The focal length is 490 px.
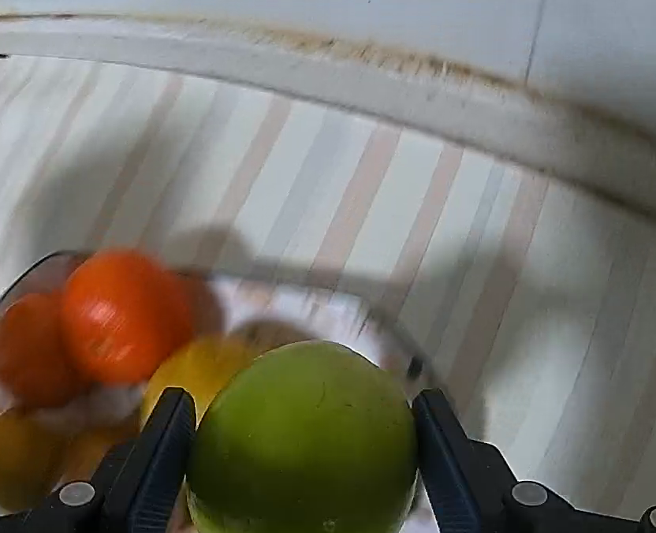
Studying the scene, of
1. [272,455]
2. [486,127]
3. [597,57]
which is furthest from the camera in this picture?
[486,127]

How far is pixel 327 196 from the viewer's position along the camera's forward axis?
0.246 metres

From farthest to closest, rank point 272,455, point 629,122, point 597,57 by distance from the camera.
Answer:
point 629,122, point 597,57, point 272,455

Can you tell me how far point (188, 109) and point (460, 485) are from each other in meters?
0.265

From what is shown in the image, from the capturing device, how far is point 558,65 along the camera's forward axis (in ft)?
0.550

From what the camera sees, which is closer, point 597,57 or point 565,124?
point 597,57

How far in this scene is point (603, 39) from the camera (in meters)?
0.141

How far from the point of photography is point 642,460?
181 millimetres

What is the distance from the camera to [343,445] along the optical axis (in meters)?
0.091

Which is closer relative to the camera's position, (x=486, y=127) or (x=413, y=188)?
(x=486, y=127)

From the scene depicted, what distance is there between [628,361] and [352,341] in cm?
13.2

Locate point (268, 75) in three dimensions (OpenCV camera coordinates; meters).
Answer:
(-0.032, -0.105, 0.253)

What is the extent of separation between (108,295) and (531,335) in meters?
0.186

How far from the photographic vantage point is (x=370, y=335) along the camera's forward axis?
0.200 m

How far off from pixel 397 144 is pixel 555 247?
0.095 meters

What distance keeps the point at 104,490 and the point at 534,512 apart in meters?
0.072

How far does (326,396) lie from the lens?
9.6 cm

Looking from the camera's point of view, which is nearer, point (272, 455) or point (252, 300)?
point (272, 455)

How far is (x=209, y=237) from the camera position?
254mm

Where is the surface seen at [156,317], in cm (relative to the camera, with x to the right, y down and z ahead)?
(-7.0, 2.1, 19.2)

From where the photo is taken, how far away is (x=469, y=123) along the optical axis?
218mm

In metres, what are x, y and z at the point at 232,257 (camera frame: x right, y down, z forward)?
(-0.049, -0.005, 0.249)

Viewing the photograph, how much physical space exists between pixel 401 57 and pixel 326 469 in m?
0.184
